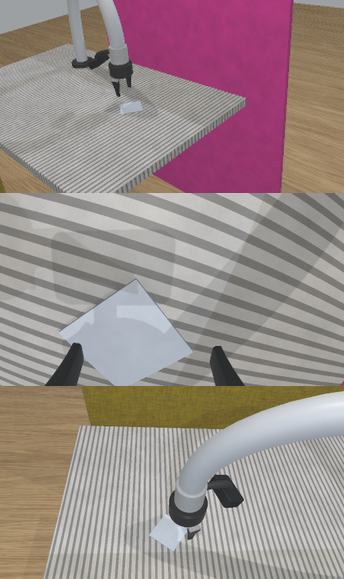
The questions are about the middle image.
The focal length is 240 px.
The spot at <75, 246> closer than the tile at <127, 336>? Yes.
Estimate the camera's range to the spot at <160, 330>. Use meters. Approximately 0.158 meters.
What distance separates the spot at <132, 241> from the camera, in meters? Approximately 0.134 meters.
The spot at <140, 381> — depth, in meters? Approximately 0.179 meters.
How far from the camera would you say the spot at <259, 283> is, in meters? Approximately 0.154 meters.
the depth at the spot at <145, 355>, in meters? Approximately 0.165 meters.
